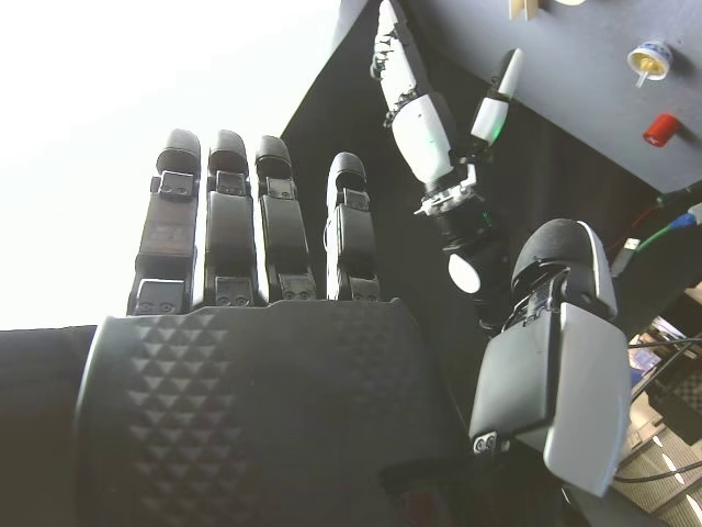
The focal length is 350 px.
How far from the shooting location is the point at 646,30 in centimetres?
32.8

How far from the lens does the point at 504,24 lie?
491 mm

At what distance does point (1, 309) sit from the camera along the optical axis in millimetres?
488

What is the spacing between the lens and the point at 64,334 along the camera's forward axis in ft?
1.830

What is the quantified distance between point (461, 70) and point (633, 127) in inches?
14.21

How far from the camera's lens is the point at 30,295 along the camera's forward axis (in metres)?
0.505

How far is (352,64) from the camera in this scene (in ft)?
1.946

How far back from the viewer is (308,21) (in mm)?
531

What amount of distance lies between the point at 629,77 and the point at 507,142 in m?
0.329

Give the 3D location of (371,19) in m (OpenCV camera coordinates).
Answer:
(0.031, -0.444, 0.571)

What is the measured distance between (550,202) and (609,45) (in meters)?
0.393

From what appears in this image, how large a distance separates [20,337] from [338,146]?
611mm

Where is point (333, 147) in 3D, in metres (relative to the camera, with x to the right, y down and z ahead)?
(-0.035, -0.247, 0.639)

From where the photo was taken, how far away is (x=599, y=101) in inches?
19.74

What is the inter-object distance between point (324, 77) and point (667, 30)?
459 mm

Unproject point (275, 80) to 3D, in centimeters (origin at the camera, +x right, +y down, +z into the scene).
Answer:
(-12.4, -32.5, 55.3)

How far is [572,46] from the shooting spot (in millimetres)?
433
